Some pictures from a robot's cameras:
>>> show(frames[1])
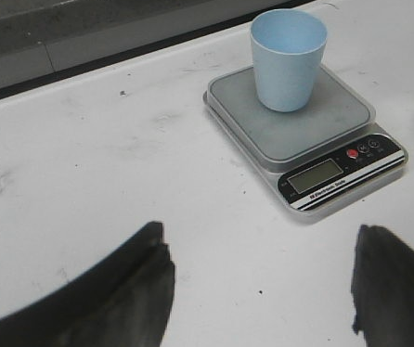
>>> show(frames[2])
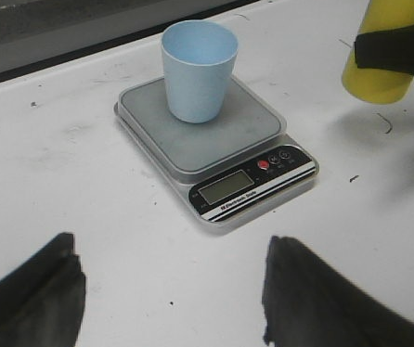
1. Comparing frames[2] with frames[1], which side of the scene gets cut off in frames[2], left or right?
left
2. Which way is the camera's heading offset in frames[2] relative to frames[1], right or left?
right
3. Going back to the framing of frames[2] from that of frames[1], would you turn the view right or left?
right
